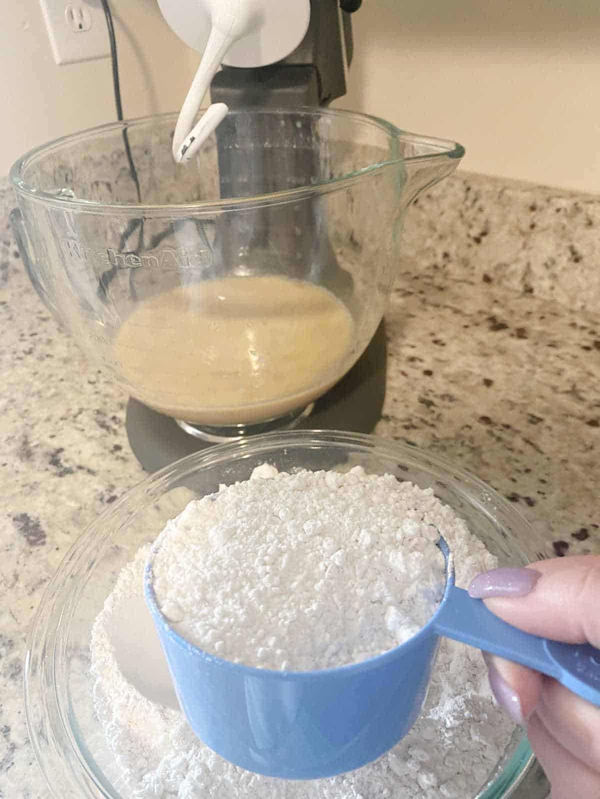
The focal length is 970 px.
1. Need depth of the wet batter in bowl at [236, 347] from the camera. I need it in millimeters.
About 582 millimetres from the camera.
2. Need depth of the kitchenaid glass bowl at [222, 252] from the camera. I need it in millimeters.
About 625 millimetres from the camera.
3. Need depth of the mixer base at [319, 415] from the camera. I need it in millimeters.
About 622 millimetres from the camera.
